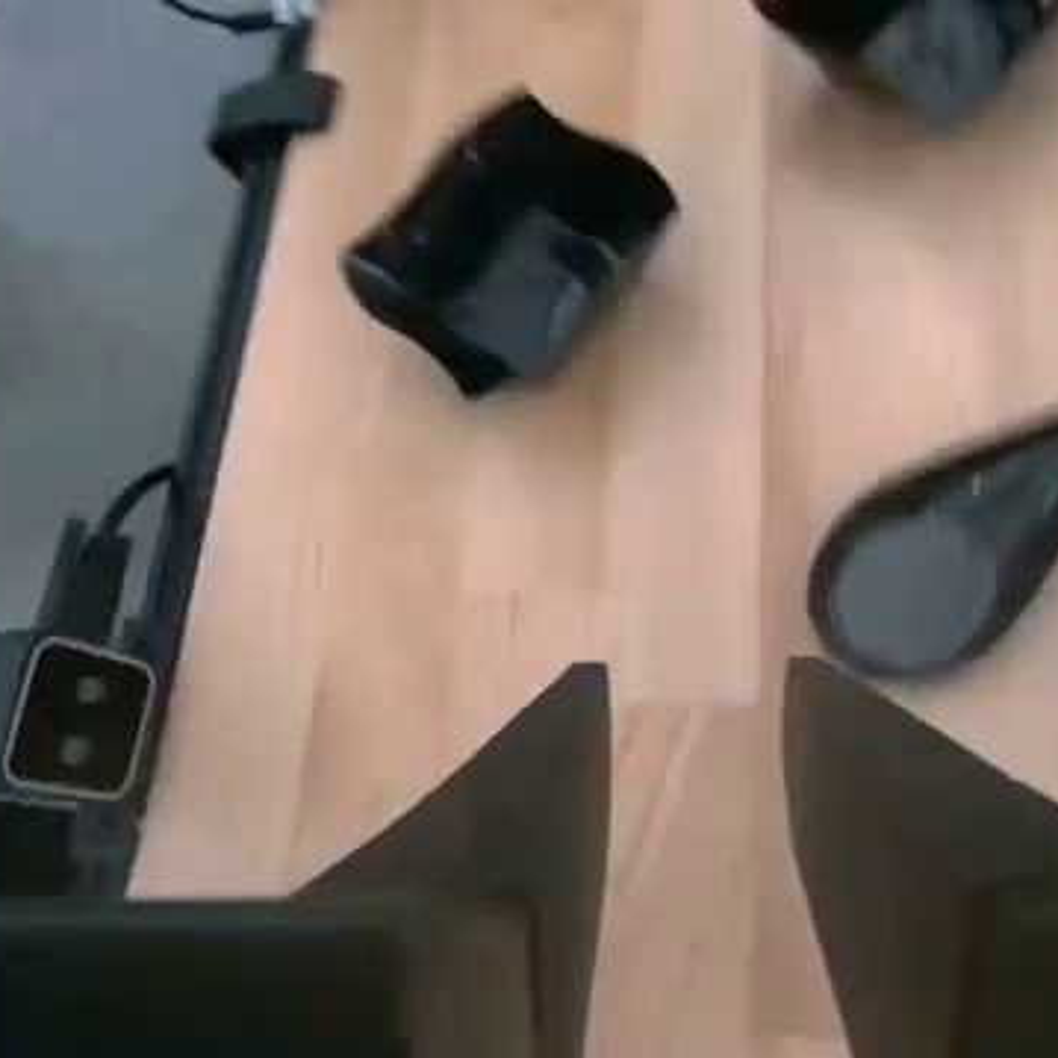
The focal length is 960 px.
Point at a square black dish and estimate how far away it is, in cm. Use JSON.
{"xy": [523, 231], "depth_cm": 29.2}
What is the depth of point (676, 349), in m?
0.296
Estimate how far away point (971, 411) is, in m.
0.260
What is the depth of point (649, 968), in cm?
23.7
